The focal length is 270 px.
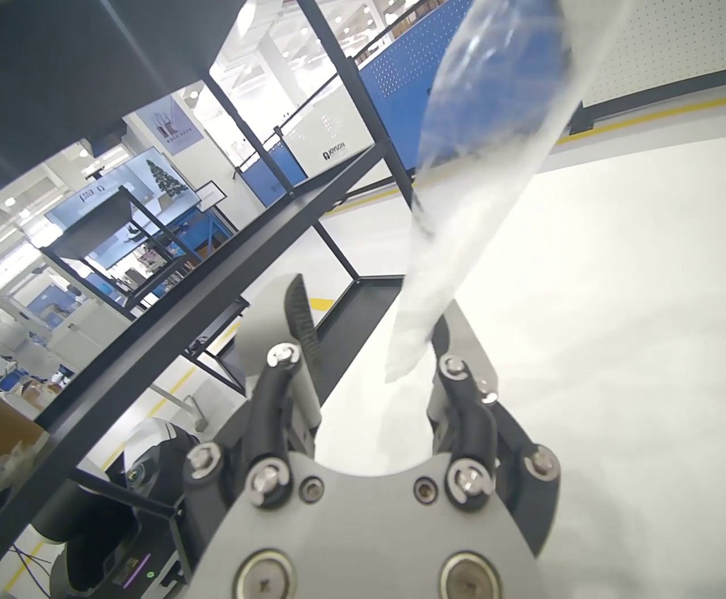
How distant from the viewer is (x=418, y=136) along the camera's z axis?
2268 millimetres

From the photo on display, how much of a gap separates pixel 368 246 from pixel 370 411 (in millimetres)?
1838

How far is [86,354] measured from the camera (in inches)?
119.15

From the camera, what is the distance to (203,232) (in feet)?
11.352

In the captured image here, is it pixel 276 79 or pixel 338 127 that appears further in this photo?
pixel 276 79

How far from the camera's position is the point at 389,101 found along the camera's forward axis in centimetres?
218.6

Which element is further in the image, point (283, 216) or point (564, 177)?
point (283, 216)

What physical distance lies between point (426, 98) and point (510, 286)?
2.365m

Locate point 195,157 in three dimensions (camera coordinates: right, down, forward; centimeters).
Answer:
(-235.6, -190.9, 352.8)

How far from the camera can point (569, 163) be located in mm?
1446

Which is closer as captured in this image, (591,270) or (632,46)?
(591,270)

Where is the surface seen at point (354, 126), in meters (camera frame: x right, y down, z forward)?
(-0.149, -1.637, 2.534)

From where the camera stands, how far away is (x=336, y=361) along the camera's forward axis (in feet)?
2.304

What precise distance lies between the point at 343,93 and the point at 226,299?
2.742m

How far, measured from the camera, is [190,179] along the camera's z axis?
11.452ft

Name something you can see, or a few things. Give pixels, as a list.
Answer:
- film [455, 227]

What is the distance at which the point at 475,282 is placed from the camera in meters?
0.255

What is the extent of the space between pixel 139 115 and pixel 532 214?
4.572 m
